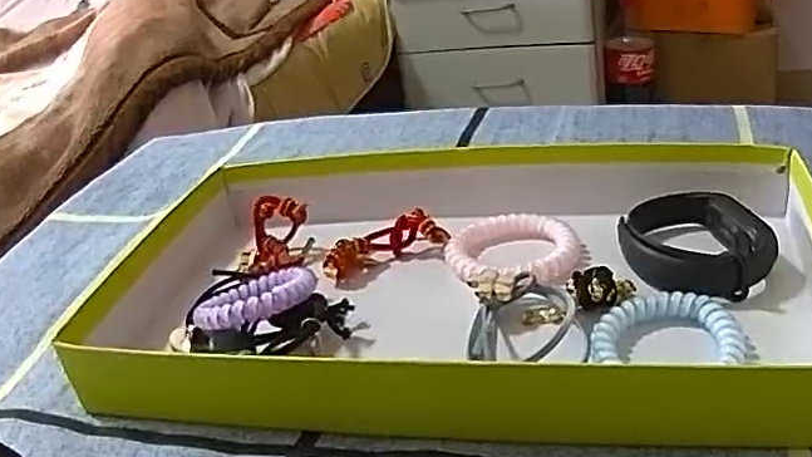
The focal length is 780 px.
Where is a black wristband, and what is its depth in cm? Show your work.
Location: (749, 245)
Endpoints: (617, 230), (777, 255)
Apparent size = √((777 - 617)² + (255 - 230)²) = 162 px
Physical size ≈ 6.3 cm
Depth = focal length · physical size / apparent size = 780 · 6.3 / 162 = 30.3 cm
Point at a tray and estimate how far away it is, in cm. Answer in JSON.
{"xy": [400, 374], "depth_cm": 22.2}
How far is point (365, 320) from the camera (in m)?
0.293
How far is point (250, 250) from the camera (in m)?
0.355
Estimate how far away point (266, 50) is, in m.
1.100
